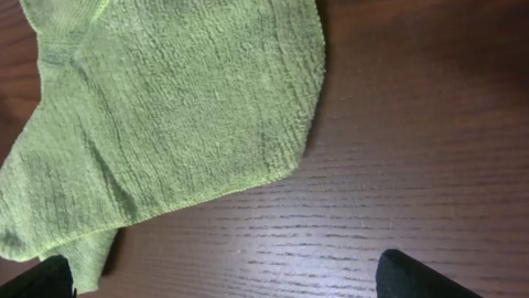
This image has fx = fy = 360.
Compute the distance along the gripper's forward axis from the finger tips to the loosely green microfibre cloth located at (x=180, y=34). A rough figure will do.
Answer: 13 centimetres
Would you need to slide right to line up with the loosely green microfibre cloth located at (x=180, y=34)? Reply YES or NO.
Answer: NO
wrist cam says up or down from the tool axis for the loosely green microfibre cloth located at (x=180, y=34)?
Answer: up
